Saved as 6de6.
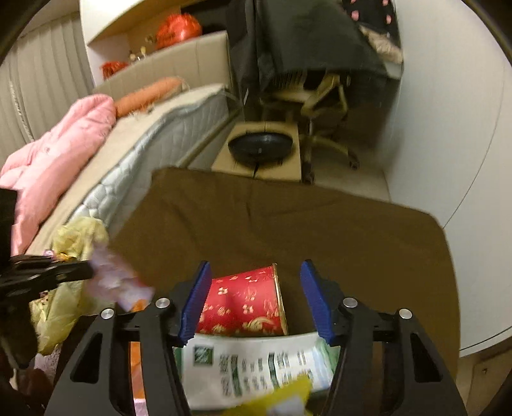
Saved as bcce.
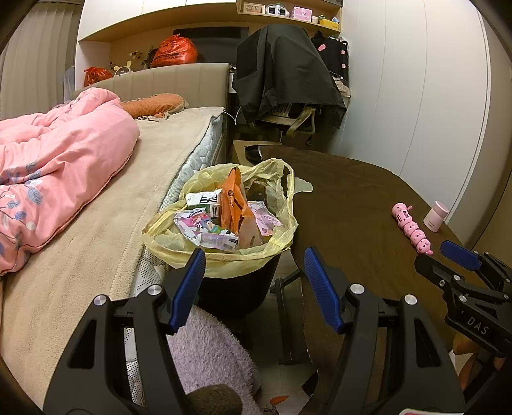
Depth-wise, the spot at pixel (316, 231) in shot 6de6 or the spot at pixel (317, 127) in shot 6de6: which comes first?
the spot at pixel (316, 231) in shot 6de6
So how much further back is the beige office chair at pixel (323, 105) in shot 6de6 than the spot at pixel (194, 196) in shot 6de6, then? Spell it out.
four hundred eighty-four millimetres
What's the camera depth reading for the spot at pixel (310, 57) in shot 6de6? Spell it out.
five hundred twenty millimetres
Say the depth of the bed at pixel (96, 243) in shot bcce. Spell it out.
two hundred ten millimetres
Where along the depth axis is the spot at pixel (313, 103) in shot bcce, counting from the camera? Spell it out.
nine hundred ninety-five millimetres
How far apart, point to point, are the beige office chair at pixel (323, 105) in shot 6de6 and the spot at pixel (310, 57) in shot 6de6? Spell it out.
two hundred eighty-one millimetres
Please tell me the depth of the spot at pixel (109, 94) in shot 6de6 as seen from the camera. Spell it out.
one thousand ninety-one millimetres
